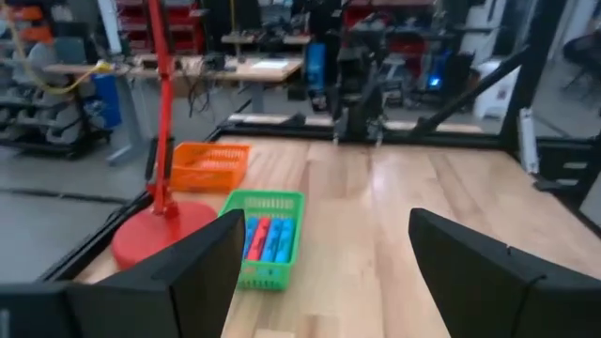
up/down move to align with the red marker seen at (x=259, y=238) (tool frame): 7.1 inches down
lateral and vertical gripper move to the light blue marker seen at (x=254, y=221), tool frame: 3.4 inches to the left, then 6.8 inches down
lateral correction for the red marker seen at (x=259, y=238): 2.8 inches to the left
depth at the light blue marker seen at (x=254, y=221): 18.3 inches
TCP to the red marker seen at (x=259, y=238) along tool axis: 10.8 inches
